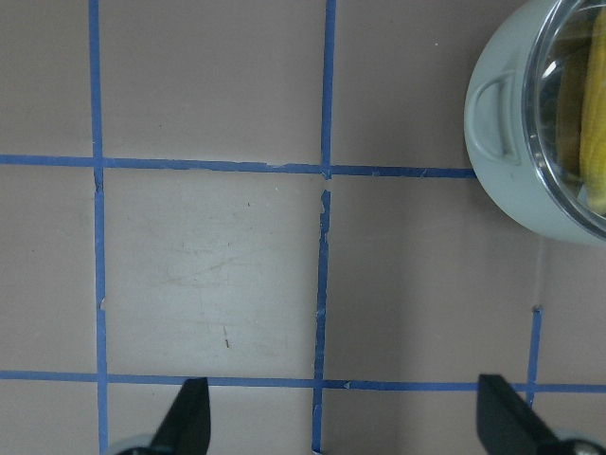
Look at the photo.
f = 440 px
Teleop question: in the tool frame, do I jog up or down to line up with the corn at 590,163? up
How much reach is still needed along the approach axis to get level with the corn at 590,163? 24.0 cm
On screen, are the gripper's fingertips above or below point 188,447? above
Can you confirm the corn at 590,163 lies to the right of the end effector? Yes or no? yes
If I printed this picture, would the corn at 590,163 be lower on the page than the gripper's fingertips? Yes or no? no
